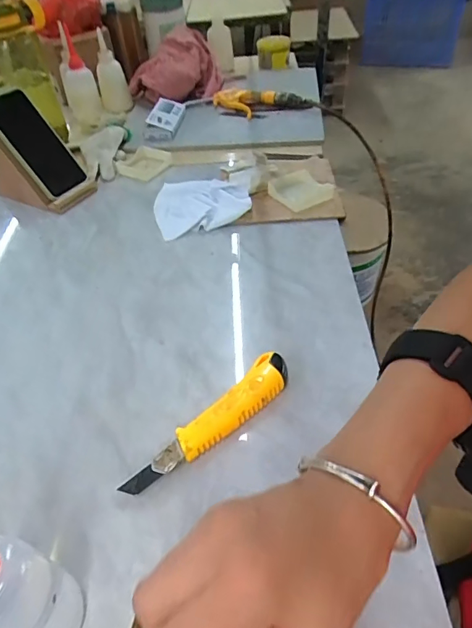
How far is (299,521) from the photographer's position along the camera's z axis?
195 mm

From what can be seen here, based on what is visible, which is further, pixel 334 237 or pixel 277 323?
pixel 334 237

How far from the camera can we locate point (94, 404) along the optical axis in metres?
0.46

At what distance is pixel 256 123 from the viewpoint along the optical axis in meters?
0.93

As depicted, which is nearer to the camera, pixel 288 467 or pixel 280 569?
pixel 280 569

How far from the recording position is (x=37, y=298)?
1.946 ft

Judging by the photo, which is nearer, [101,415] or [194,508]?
[194,508]

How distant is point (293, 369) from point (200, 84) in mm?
796

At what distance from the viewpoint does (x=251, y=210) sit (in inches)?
26.61

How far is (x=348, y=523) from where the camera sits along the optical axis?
0.638ft

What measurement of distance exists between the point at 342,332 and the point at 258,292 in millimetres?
109

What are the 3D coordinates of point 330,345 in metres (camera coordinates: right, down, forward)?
(0.101, 0.033, 0.493)

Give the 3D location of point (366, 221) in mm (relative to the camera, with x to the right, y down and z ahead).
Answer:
(398, -283, 1410)

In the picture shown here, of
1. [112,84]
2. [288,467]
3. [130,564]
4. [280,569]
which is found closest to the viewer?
[280,569]

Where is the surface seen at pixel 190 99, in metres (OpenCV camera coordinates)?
(-0.097, -0.457, 0.986)

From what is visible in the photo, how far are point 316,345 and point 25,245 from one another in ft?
1.47

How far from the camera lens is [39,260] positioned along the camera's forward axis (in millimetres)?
651

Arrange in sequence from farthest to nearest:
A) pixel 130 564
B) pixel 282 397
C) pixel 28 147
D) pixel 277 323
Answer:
pixel 28 147, pixel 277 323, pixel 282 397, pixel 130 564

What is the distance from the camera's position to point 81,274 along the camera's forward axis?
615mm

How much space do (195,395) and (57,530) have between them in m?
0.16

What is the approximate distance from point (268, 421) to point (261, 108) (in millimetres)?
734

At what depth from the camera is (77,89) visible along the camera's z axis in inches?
39.00

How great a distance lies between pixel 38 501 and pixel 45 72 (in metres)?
0.79
